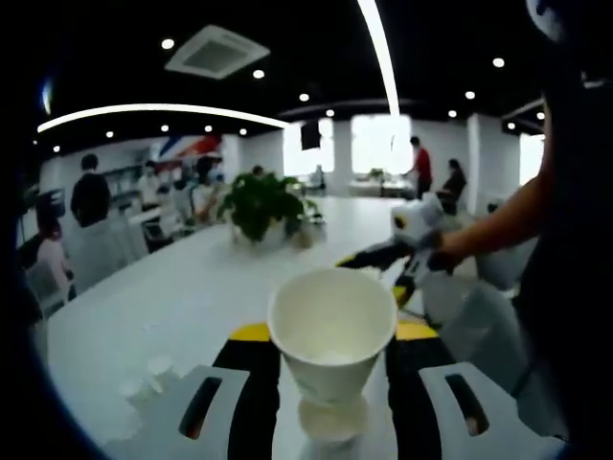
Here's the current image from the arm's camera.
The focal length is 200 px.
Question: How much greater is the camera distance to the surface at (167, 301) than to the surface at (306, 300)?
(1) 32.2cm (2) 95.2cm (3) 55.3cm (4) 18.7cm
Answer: (1)

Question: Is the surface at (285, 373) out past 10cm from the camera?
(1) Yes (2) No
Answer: (1)

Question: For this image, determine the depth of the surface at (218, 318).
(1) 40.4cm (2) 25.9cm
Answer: (1)

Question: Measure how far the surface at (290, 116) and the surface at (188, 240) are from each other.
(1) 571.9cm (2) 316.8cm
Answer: (1)

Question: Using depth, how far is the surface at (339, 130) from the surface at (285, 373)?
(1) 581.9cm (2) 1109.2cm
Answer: (1)

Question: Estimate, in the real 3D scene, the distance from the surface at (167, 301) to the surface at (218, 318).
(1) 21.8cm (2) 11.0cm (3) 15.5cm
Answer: (1)

